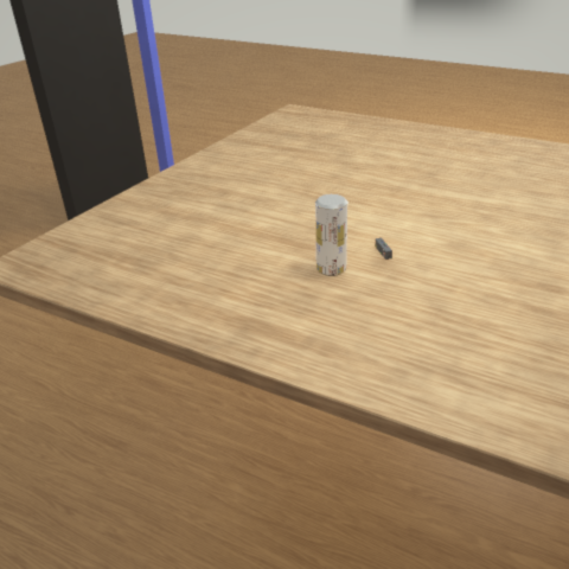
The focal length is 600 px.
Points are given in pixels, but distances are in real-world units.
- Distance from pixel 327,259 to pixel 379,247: 12.9 centimetres
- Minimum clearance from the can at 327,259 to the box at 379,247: 7.6 centimetres
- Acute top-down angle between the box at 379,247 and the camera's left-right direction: 75 degrees
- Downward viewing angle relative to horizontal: 33 degrees
